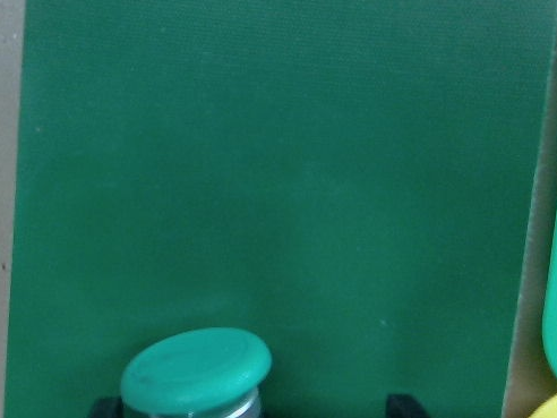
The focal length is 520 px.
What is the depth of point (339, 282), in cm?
15.2
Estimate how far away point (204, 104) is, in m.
0.15
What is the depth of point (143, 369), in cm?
14.3
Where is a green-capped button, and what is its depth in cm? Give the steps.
Location: (197, 370)
Edges: (121, 386), (270, 357)
Size in pixels = sqrt((270 - 121)^2 + (386 - 357)^2) = 152 px
True size: about 4.1 cm
Distance from the camera = focal length * true size / size in pixels = 520 * 4.1 / 152 = 14.0 cm
